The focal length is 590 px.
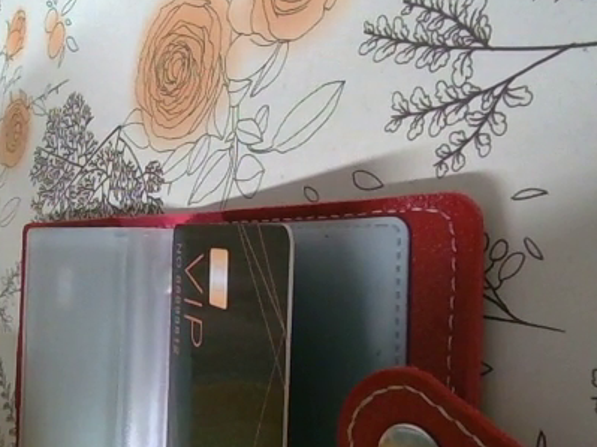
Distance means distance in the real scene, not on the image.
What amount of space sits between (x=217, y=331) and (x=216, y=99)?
59 mm

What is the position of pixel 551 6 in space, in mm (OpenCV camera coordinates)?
(36, -31, 88)

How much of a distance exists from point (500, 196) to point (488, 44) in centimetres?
2.4

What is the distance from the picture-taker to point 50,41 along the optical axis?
20.6 cm

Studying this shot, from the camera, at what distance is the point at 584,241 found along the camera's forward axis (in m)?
0.08

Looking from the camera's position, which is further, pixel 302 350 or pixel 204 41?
pixel 204 41

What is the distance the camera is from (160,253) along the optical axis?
12.7cm

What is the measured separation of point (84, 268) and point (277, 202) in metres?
0.06

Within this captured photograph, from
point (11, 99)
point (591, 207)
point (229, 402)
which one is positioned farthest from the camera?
point (11, 99)

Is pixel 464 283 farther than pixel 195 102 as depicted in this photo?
No

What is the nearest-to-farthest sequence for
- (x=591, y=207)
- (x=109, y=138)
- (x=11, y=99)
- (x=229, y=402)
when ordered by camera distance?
1. (x=591, y=207)
2. (x=229, y=402)
3. (x=109, y=138)
4. (x=11, y=99)

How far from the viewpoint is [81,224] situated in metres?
0.17

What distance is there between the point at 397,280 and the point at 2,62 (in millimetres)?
211

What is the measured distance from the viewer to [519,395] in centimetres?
8.4

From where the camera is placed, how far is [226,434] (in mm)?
102

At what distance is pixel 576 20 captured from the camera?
0.09 meters

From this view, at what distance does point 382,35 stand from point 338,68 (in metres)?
0.01

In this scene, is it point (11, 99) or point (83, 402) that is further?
point (11, 99)

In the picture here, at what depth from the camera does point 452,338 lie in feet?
0.28

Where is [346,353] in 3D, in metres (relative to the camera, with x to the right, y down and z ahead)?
(0.008, 0.022, 0.098)

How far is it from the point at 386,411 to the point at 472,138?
44mm

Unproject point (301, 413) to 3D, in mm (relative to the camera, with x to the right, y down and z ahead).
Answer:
(1, 34, 104)

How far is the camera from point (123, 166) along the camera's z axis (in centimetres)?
16.4
